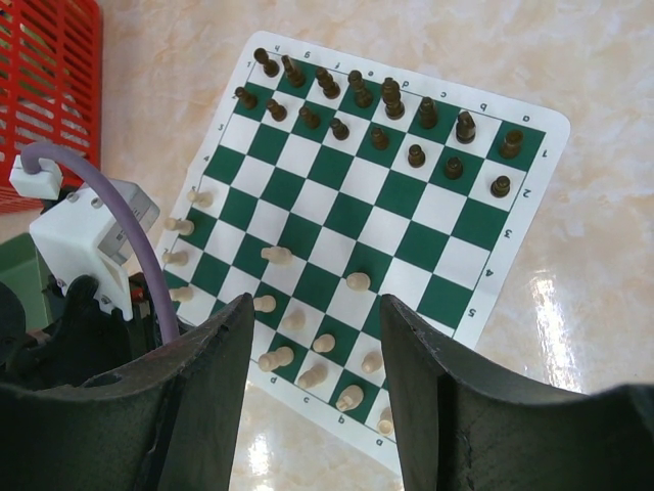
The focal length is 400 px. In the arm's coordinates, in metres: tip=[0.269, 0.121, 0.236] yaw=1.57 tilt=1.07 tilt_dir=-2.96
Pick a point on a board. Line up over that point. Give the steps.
Board: at (434, 240)
Going straight down, the gripper lands at: (398, 312)
Gap right in the image ≈ 0.034 m
Gap up in the image ≈ 0.063 m
Image right, in the arm's axes = (cos(yaw), sin(yaw)) = (cos(1.57), sin(1.57)) = (0.001, 1.000)
Image up, in the arm's axes = (-sin(yaw), cos(yaw)) = (-1.000, 0.001)
Move = gap right × image right + gap up × image up = 0.034 × (0.001, 1.000) + 0.063 × (-1.000, 0.001) = (-0.063, 0.034) m
New position = tip + move = (0.269, 0.121) + (-0.063, 0.034) = (0.206, 0.155) m
Length of the move = √((-0.063)² + 0.034²) = 0.072 m
Lined up before moving (within 0.02 m)? 0.072 ≥ 0.02, so no
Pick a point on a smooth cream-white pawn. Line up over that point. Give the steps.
Smooth cream-white pawn: at (185, 227)
Going straight down, the gripper lands at: (398, 312)
Gap right in the image ≈ -0.218 m
Gap up in the image ≈ 0.088 m
Image right, in the arm's axes = (cos(yaw), sin(yaw)) = (cos(1.57), sin(1.57)) = (0.001, 1.000)
Image up, in the arm's axes = (-sin(yaw), cos(yaw)) = (-1.000, 0.001)
Move = gap right × image right + gap up × image up = -0.218 × (0.001, 1.000) + 0.088 × (-1.000, 0.001) = (-0.088, -0.218) m
New position = tip + move = (0.269, 0.121) + (-0.088, -0.218) = (0.181, -0.097) m
Length of the move = √((-0.088)² + (-0.218)²) = 0.235 m
Lined up before moving (within 0.02 m)? 0.235 ≥ 0.02, so no
